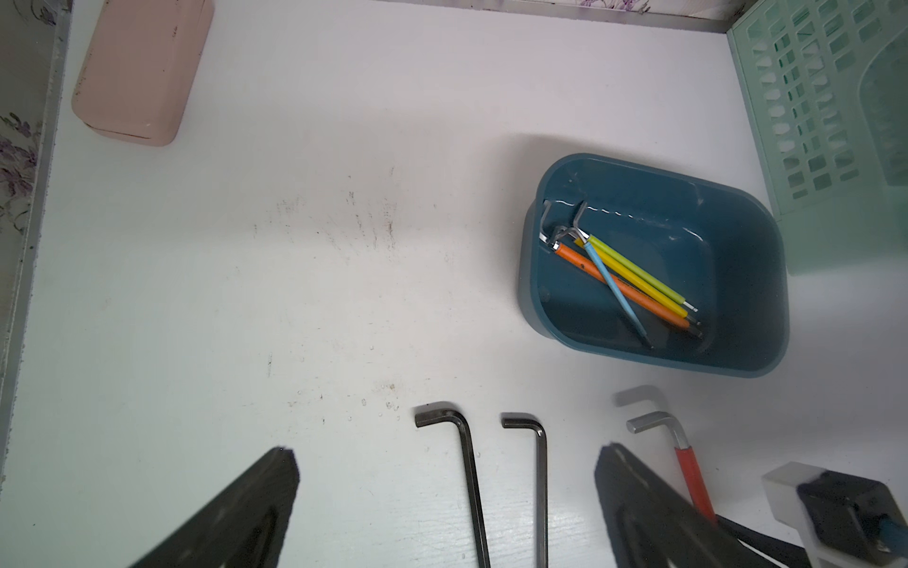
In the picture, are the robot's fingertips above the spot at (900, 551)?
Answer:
Yes.
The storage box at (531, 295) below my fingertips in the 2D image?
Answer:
No.
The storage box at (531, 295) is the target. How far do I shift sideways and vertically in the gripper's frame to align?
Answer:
Right: 6.8 cm / down: 4.1 cm.
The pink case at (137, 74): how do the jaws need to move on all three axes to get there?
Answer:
Left: 27.4 cm / up: 11.3 cm / forward: 26.5 cm.
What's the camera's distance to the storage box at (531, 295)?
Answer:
Around 26.2 cm.
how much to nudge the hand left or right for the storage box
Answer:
Right: 6.8 cm.
